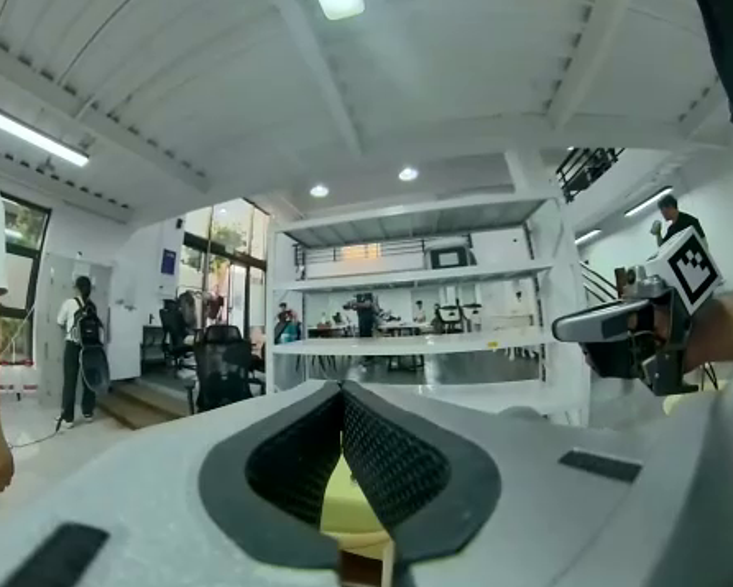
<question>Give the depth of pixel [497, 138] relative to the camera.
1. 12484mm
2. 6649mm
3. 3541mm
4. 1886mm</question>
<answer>4</answer>
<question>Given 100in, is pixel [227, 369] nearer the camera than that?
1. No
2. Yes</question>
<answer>2</answer>
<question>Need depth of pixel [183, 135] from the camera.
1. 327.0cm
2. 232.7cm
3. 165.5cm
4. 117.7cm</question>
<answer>3</answer>
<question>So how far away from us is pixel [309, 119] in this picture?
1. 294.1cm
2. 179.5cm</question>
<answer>2</answer>
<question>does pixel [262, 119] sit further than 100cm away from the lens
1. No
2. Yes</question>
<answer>2</answer>
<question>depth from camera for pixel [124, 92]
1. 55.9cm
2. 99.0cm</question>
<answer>2</answer>
